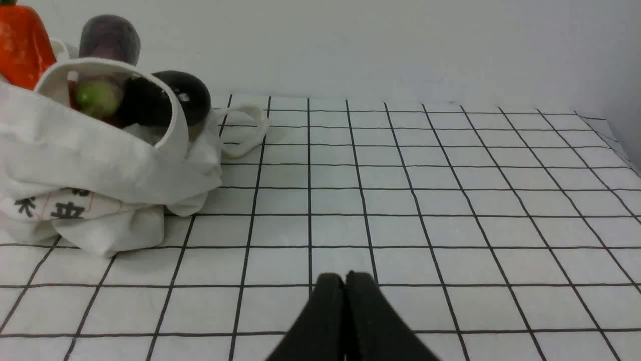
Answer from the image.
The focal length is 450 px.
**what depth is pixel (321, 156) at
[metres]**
0.479m.

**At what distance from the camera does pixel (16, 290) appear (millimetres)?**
309mm.

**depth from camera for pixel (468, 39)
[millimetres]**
562mm.

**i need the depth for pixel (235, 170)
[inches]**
17.5in.

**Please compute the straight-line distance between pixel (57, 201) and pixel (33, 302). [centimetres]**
7.3cm.

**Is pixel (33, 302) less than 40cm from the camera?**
Yes.

